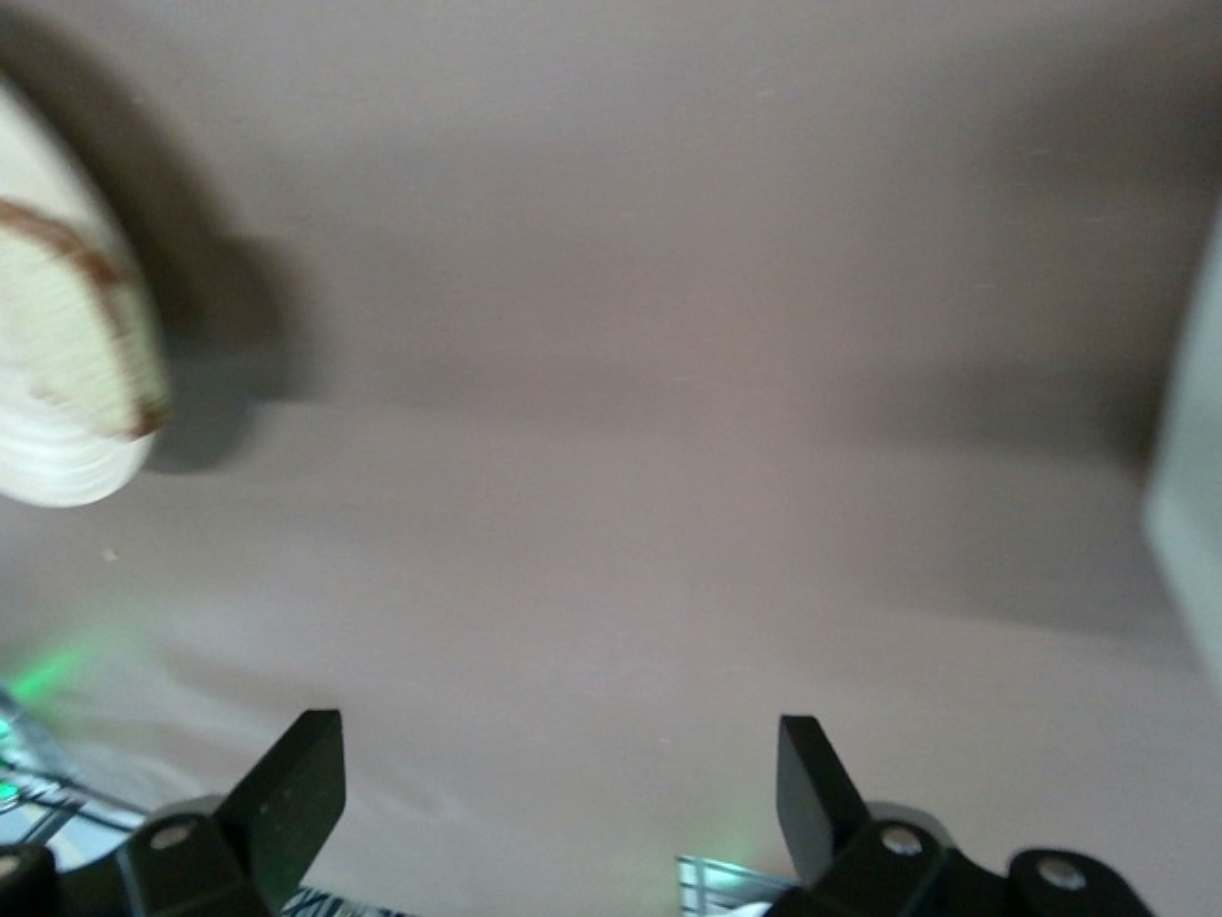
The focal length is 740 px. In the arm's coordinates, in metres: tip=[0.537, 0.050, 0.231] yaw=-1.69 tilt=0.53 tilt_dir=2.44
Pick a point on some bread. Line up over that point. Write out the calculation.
Bread: at (79, 329)
Spot straight below the gripper: (737, 342)
Offset right in the picture ≈ -0.350 m
Offset up in the picture ≈ -0.011 m
Picture right, in the arm's axes = (cos(yaw), sin(yaw)) = (cos(-1.69), sin(-1.69)) = (-0.119, -0.993)
Picture up, in the arm's axes = (-sin(yaw), cos(yaw)) = (0.993, -0.119)
Move = offset right * picture right + offset up * picture up = -0.350 * (-0.119, -0.993) + (-0.011) * (0.993, -0.119) = (0.031, 0.349) m
Target = tip + move = (0.537, 0.050) + (0.031, 0.349) = (0.568, 0.399) m
Distance to move = sqrt(0.031^2 + 0.349^2) = 0.350 m
Lined up to begin with (within 0.02 m)? 0.350 >= 0.02, so no
